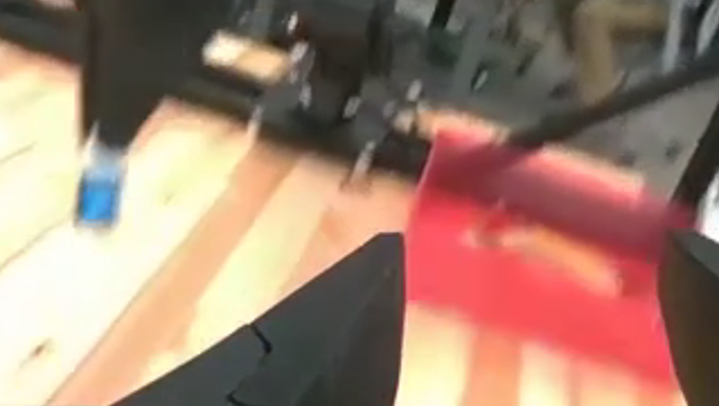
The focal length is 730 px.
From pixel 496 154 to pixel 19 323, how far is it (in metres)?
0.416

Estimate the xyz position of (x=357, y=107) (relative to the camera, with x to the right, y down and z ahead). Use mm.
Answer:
(0, -100, 759)

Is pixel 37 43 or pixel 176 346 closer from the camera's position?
pixel 176 346

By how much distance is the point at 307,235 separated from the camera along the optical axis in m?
0.621

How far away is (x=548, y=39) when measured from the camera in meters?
3.962

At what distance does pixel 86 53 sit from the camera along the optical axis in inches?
12.40

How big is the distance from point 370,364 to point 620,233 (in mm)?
659

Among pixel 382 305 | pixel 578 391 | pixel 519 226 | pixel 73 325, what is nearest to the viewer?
pixel 382 305

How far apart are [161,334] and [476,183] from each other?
33.3 cm

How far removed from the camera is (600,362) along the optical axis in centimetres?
56.3

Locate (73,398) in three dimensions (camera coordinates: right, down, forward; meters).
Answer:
(-0.152, 0.104, 0.436)

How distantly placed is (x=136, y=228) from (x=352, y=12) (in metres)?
0.251

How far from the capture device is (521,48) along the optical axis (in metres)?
4.025

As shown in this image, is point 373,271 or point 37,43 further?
point 37,43

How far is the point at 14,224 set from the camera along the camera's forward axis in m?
0.547

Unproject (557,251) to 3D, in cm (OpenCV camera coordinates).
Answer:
(18.5, 4.5, 66.6)

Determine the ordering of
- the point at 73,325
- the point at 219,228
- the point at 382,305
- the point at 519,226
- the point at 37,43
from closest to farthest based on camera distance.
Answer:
1. the point at 382,305
2. the point at 73,325
3. the point at 219,228
4. the point at 519,226
5. the point at 37,43

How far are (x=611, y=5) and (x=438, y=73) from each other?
0.931 metres

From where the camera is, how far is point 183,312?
51.3 centimetres

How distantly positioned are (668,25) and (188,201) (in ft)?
11.653

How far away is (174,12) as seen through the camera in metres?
0.304

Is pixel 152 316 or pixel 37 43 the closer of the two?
pixel 152 316

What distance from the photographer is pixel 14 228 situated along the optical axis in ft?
1.779
